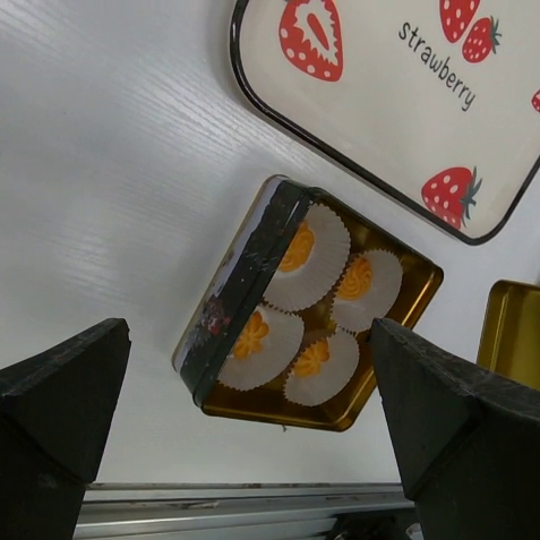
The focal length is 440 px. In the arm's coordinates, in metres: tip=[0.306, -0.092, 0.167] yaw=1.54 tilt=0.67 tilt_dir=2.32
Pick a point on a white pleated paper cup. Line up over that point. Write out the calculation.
White pleated paper cup: at (297, 289)
Spot straight below the gripper: (131, 210)
Error right in the image ~ 0.114 m
Error up in the image ~ -0.077 m
Image right, in the arm's axes = (cos(yaw), sin(yaw)) = (cos(1.54), sin(1.54)) = (0.031, 1.000)
Image up, in the arm's axes = (-sin(yaw), cos(yaw)) = (-1.000, 0.031)
Move = error right * image right + error up * image up = 0.114 * (0.031, 1.000) + (-0.077) * (-1.000, 0.031) = (0.081, 0.112) m
Goal = tip + move = (0.306, -0.092) + (0.081, 0.112) = (0.387, 0.020) m
Distance to move = sqrt(0.081**2 + 0.112**2) = 0.138 m
Lined up already (within 0.02 m)? 0.138 >= 0.02, so no
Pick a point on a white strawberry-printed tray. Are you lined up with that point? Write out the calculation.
White strawberry-printed tray: at (442, 99)
Spot straight below the gripper: (131, 210)
Error right in the image ~ 0.257 m
Error up in the image ~ 0.058 m
Image right, in the arm's axes = (cos(yaw), sin(yaw)) = (cos(1.54), sin(1.54)) = (0.031, 1.000)
Image up, in the arm's axes = (-sin(yaw), cos(yaw)) = (-1.000, 0.031)
Move = error right * image right + error up * image up = 0.257 * (0.031, 1.000) + 0.058 * (-1.000, 0.031) = (-0.050, 0.259) m
Goal = tip + move = (0.306, -0.092) + (-0.050, 0.259) = (0.256, 0.167) m
Distance to move = sqrt((-0.050)**2 + 0.259**2) = 0.264 m
Lined up (within 0.02 m)? 0.264 >= 0.02, so no
